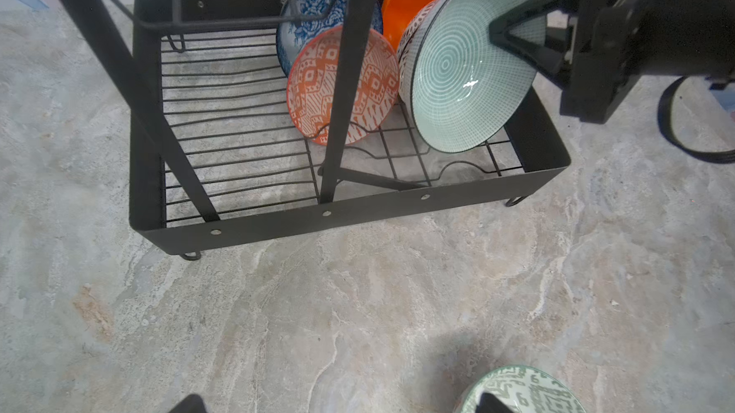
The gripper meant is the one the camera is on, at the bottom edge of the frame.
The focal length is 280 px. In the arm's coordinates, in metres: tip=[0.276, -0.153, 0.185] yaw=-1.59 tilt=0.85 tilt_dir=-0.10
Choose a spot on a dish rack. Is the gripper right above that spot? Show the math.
Dish rack: at (232, 181)
Spot straight below the gripper: (320, 383)
Error right in the image ≈ -0.103 m
Error up in the image ≈ 0.195 m
Image right, in the arm's axes = (cos(yaw), sin(yaw)) = (cos(-1.59), sin(-1.59)) = (-0.019, -1.000)
Image up, in the arm's axes = (-sin(yaw), cos(yaw)) = (1.000, -0.019)
Move = error right · image right + error up · image up = -0.103 · (-0.019, -1.000) + 0.195 · (1.000, -0.019) = (0.197, 0.099) m
Goal = tip + move = (0.276, -0.153) + (0.197, 0.099) = (0.473, -0.054) m
Distance to move = √(0.197² + 0.099²) = 0.220 m
Lined up (within 0.02 m)? 0.220 ≥ 0.02, so no
